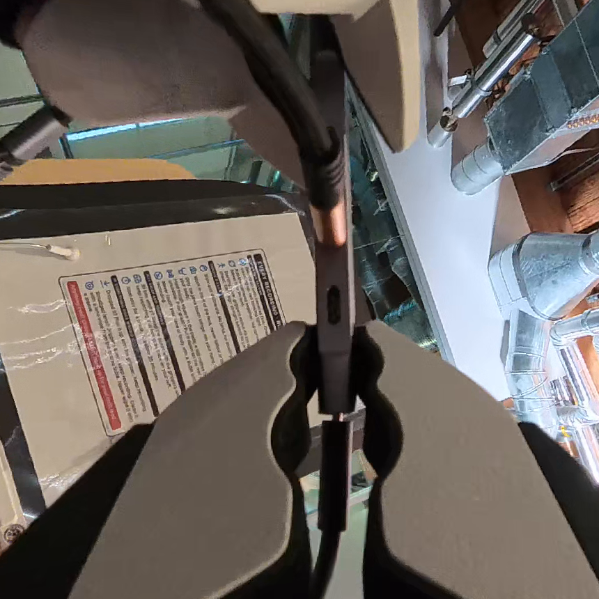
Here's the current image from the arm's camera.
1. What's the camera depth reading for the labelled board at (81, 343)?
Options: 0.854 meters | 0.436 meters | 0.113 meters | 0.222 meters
0.436 meters
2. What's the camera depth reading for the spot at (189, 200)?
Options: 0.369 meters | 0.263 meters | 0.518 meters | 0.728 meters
0.518 meters
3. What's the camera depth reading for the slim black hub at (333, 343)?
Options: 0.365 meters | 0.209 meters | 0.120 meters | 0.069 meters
0.120 meters
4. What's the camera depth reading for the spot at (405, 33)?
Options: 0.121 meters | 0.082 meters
0.121 meters
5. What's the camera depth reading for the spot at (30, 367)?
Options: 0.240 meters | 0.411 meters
0.411 meters
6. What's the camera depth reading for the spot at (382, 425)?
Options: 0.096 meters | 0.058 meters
0.096 meters
